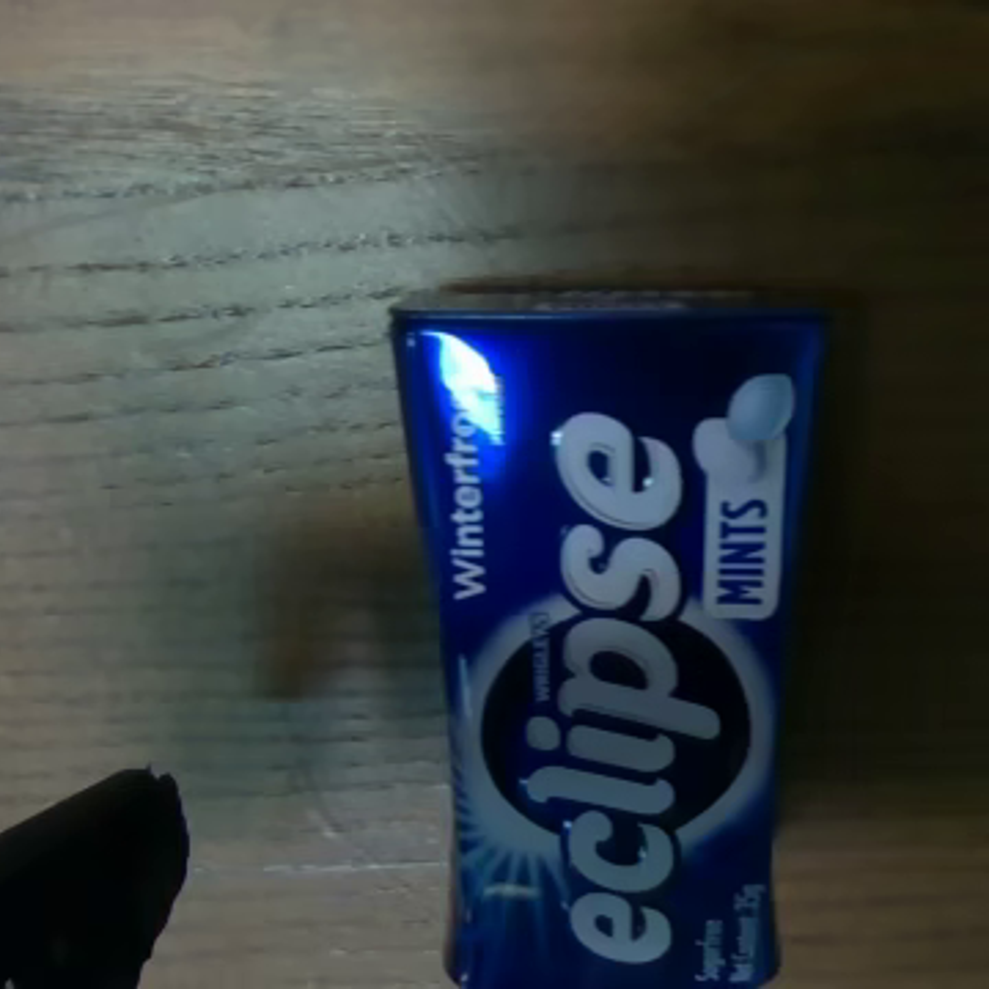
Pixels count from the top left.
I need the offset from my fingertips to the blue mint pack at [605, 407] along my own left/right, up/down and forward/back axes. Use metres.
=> Left by 0.001 meters / up by 0.044 meters / back by 0.000 meters.
